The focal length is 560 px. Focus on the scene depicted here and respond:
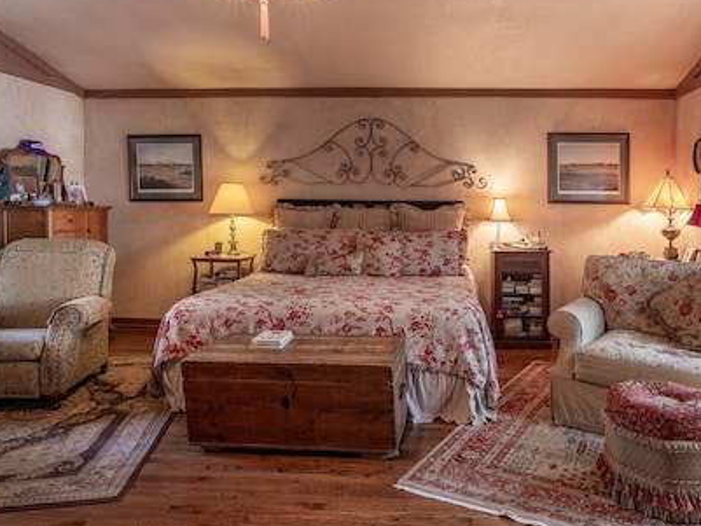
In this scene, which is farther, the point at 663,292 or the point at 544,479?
the point at 663,292

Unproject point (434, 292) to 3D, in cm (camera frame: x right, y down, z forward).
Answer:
(58, 20, 384)

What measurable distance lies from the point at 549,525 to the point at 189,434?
1.80 metres

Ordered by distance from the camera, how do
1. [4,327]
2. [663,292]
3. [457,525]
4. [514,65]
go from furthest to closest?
[514,65] → [4,327] → [663,292] → [457,525]

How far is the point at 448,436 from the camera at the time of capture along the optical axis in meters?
3.16

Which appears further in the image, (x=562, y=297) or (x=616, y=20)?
(x=562, y=297)

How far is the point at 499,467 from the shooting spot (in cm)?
278

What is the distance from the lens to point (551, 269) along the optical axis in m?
5.41

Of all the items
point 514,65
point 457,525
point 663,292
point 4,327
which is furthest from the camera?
point 514,65

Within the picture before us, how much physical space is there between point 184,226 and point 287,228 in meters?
1.21

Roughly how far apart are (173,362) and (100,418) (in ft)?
1.74

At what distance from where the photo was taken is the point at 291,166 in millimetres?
5604

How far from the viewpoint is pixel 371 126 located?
5453 millimetres

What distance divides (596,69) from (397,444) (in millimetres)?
3791

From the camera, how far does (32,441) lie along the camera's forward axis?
3179 mm

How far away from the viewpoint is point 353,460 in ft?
9.48

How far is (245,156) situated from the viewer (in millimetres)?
5654

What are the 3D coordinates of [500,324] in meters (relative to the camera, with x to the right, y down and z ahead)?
(1.35, 0.54, 5.02)

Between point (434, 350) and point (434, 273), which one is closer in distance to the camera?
point (434, 350)

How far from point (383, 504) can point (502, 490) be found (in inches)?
21.6

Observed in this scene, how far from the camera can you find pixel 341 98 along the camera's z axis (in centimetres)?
546

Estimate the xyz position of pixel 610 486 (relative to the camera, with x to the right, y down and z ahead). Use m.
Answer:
(1.15, 0.98, 2.49)

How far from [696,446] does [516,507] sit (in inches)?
30.1
